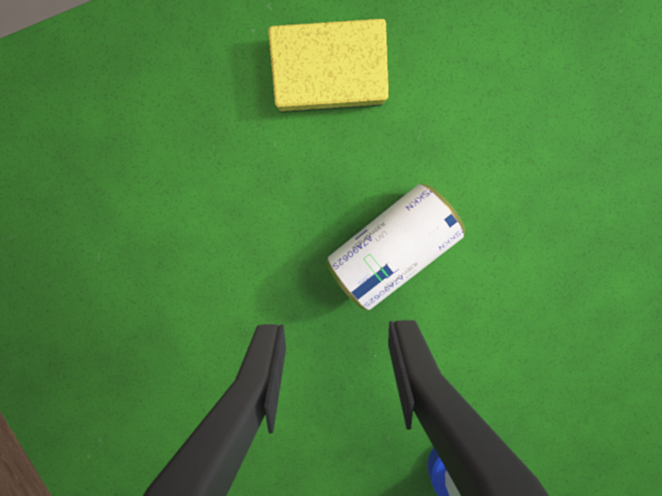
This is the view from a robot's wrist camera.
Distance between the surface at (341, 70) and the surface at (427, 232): 7 inches
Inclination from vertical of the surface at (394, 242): 70 degrees
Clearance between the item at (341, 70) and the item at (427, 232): 3 inches
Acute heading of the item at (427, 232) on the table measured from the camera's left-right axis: 39 degrees
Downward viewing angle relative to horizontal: 80 degrees
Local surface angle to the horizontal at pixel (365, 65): 0 degrees
